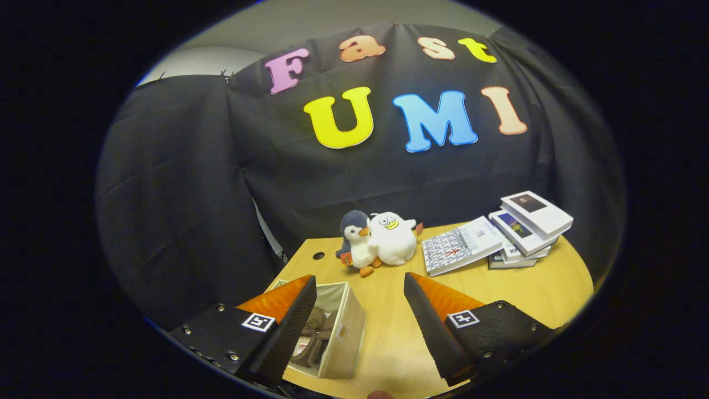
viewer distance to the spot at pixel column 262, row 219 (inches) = 42.8
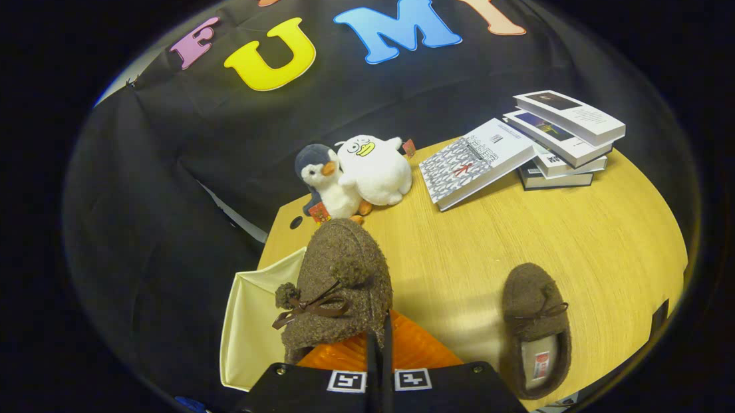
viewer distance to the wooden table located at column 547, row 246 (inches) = 10.6
